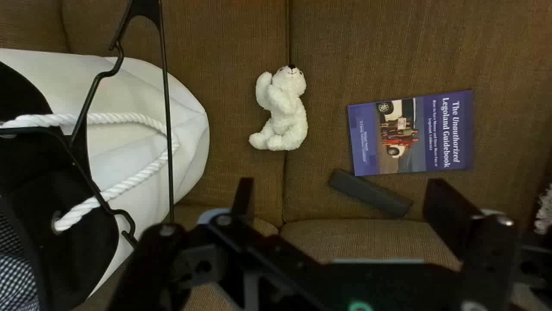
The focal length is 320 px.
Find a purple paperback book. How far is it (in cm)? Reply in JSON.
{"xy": [431, 138], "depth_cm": 62.6}
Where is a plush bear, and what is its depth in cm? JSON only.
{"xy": [285, 115], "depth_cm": 63.5}
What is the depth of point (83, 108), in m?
0.380
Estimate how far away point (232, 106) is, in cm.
70.6
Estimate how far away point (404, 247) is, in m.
0.596
